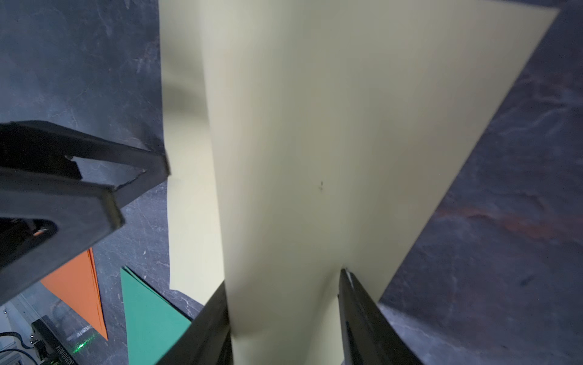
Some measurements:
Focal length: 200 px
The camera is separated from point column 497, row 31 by 60 millimeters.
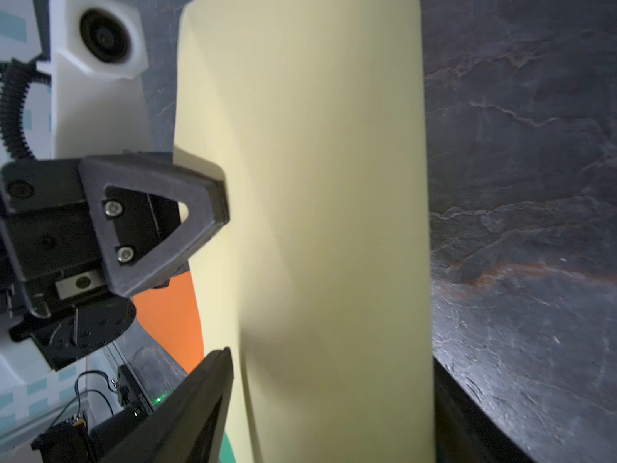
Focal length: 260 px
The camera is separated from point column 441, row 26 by 130 millimeters.
